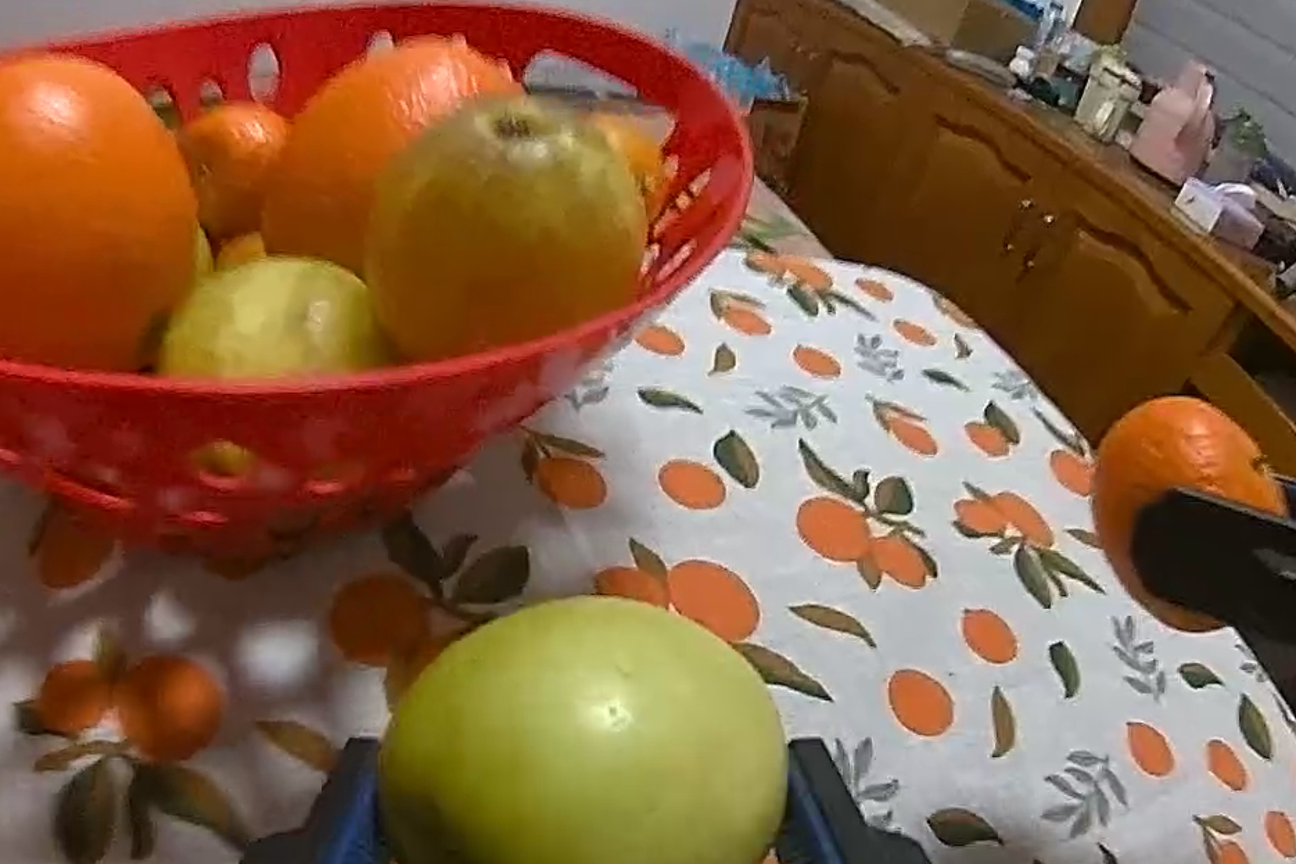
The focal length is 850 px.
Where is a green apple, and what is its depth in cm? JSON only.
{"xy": [580, 771], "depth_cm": 8.8}
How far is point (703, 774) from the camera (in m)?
0.093
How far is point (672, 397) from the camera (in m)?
0.282
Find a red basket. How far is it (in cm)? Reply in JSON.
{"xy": [348, 447], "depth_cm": 12.8}
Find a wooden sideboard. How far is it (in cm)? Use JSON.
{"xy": [926, 171], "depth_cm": 144.9}
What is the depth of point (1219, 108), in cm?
121.1
